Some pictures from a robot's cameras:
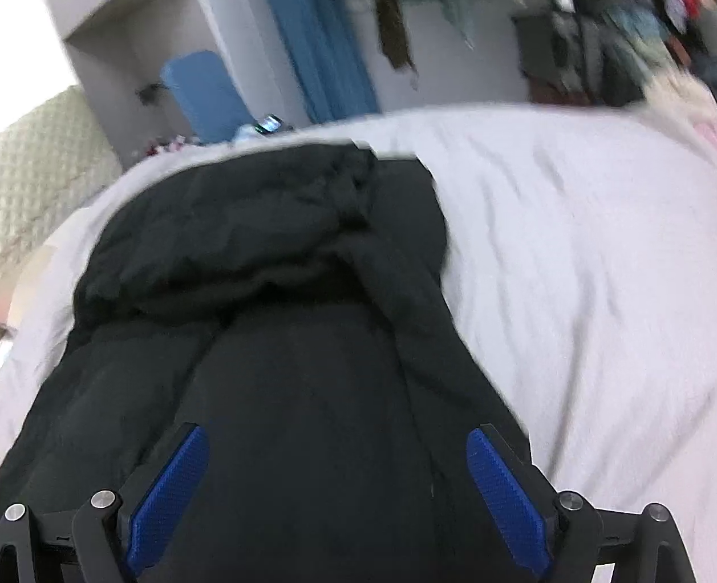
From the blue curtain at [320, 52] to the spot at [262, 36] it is 0.406 m.
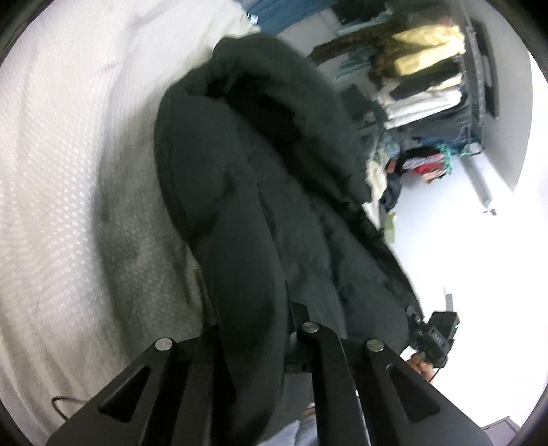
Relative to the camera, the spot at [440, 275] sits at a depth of 1.480 m.
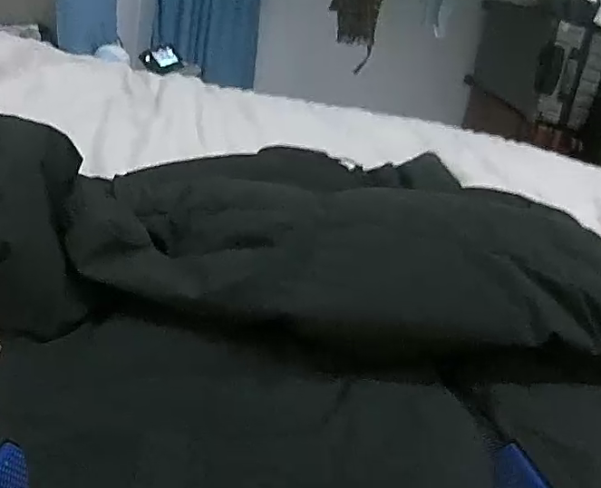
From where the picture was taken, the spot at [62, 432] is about 0.263 m away.
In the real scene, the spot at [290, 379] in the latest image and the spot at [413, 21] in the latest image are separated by 2.299 m, point to point.
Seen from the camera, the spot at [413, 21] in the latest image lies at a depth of 2.301 m.
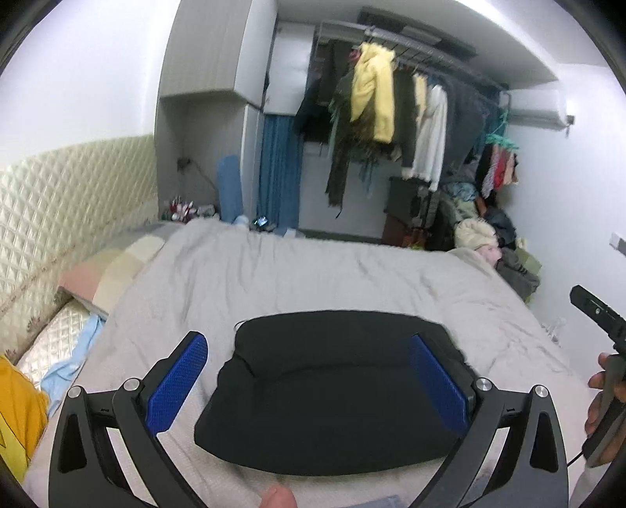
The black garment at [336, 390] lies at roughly 0.289 m from the camera.
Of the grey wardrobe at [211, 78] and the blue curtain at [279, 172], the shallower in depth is the grey wardrobe.
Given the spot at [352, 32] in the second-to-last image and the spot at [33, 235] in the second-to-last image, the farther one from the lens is the spot at [352, 32] in the second-to-last image.
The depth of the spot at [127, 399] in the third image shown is 0.294 m.
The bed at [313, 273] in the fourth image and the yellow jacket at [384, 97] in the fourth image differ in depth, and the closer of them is the bed.
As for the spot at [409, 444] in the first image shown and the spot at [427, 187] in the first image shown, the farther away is the spot at [427, 187] in the first image shown.
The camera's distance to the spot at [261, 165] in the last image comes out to 2.226 m.
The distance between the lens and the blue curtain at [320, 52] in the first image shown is 1.750 m.
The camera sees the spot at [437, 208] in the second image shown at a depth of 1.736 m.
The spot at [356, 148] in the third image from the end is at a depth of 0.346 m.
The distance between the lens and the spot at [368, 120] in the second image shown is 1.694 m.
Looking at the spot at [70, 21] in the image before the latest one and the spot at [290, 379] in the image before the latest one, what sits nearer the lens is the spot at [290, 379] in the image before the latest one.
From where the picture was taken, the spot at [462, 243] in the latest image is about 1.819 m away.
